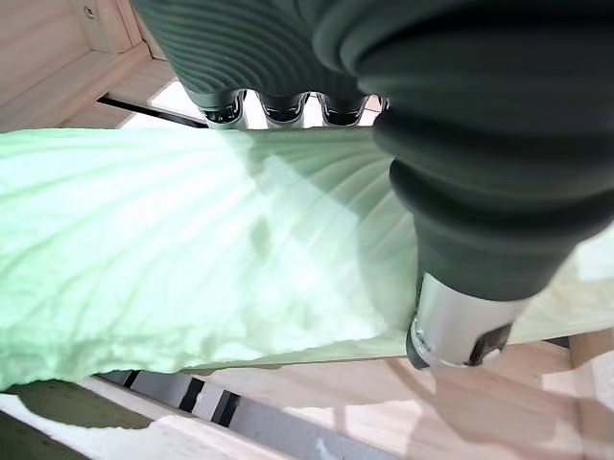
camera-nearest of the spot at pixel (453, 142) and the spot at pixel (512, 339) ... The spot at pixel (453, 142)
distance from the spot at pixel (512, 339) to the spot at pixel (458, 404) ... 1.9 inches
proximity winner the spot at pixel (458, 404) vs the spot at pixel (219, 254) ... The spot at pixel (219, 254)
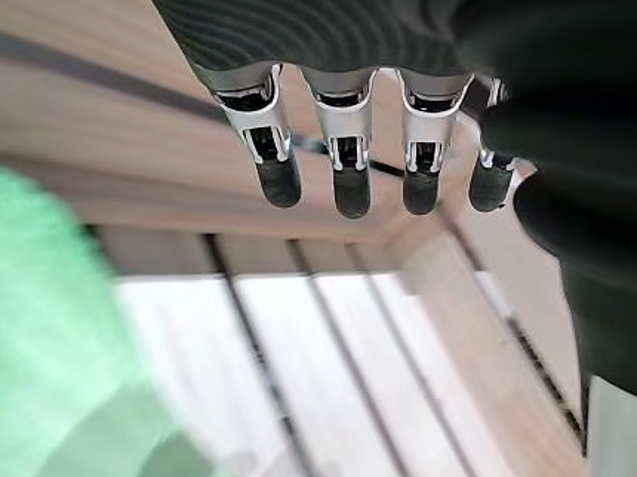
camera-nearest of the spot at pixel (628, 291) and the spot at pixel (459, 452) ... The spot at pixel (628, 291)
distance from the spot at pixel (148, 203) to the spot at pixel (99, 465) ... 6.2 inches
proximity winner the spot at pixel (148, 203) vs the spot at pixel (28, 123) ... The spot at pixel (28, 123)
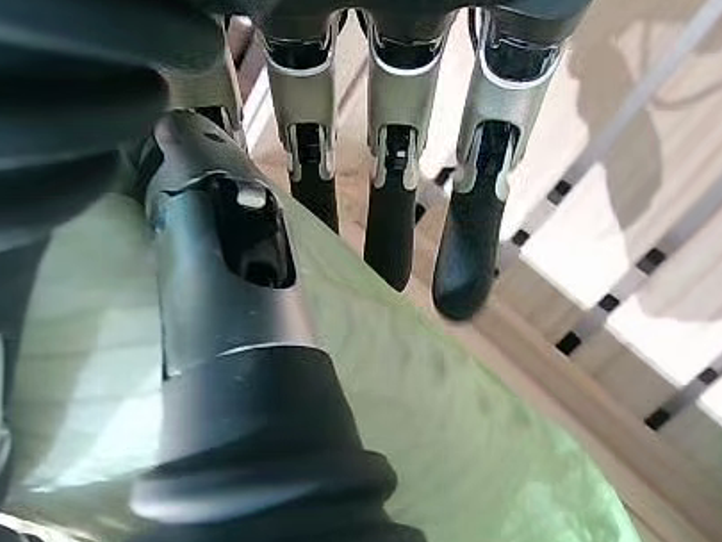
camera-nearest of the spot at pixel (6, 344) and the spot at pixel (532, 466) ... The spot at pixel (6, 344)
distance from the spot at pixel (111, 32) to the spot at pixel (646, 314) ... 16.9 inches
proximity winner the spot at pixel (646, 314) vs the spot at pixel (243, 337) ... The spot at pixel (243, 337)
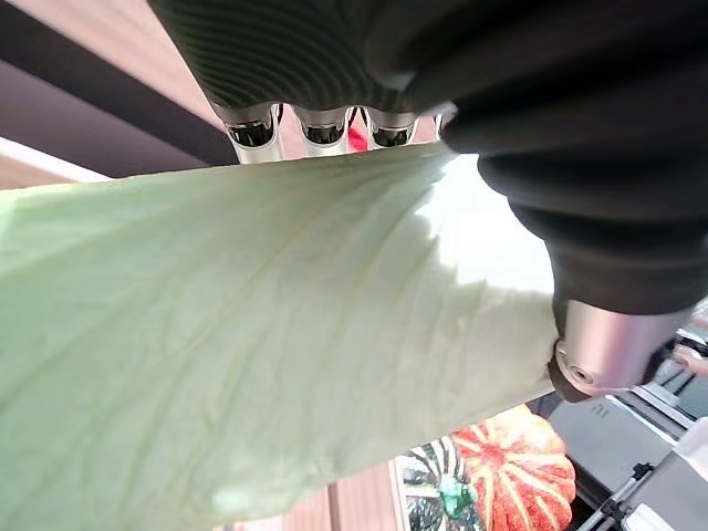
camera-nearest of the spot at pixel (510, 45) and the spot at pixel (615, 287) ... The spot at pixel (510, 45)
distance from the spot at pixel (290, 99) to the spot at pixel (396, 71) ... 1.3 inches
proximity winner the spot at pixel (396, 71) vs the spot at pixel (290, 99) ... The spot at pixel (396, 71)
